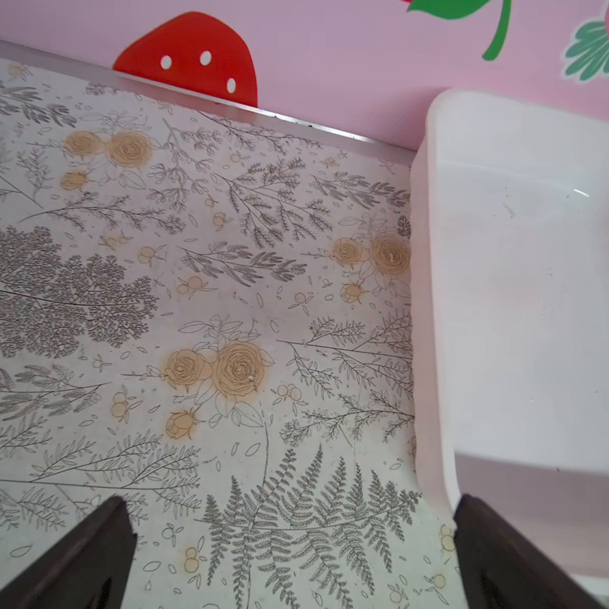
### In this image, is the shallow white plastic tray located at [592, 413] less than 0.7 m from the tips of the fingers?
yes

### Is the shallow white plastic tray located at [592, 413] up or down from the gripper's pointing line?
down

